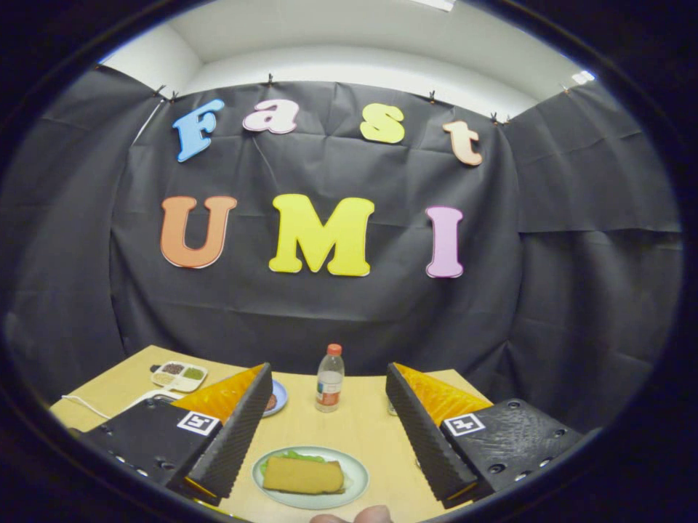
[INFO] the bottle at pixel (330, 379) depth from viewpoint: 473 millimetres
[INFO] larger camera distance the surface at (313, 197) or the table at pixel (364, 426): the surface at (313, 197)
[INFO] camera depth of the surface at (222, 168): 757 millimetres
[INFO] lens-to-surface at (491, 308) distance: 889 millimetres
[INFO] the surface at (363, 222) depth estimate: 844 millimetres
[INFO] spatial distance the table at pixel (364, 426) to the bottle at pixel (330, 379): 176 millimetres
[INFO] the surface at (261, 193) depth (from camera): 792 millimetres
[INFO] measured distance the surface at (313, 197) to the surface at (491, 308): 924 millimetres
